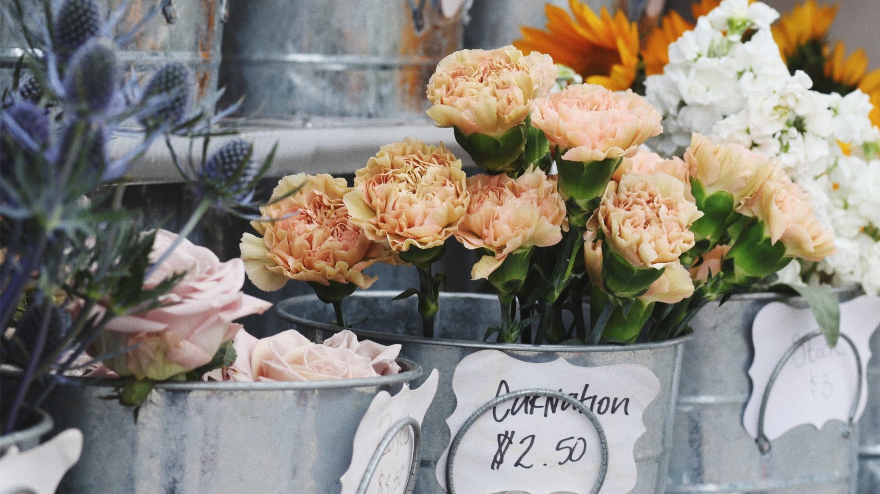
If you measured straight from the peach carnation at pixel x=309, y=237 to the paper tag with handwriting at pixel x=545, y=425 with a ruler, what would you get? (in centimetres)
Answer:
16.7 centimetres
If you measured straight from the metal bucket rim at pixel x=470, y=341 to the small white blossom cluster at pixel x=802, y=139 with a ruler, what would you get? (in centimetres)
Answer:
30.0 centimetres
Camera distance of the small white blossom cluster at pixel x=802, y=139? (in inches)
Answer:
52.7 inches
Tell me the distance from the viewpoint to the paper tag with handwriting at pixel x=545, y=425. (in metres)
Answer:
1.153 metres
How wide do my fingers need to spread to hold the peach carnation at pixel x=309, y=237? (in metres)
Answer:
0.080 metres
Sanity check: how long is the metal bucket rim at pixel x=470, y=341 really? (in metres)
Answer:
0.245 metres
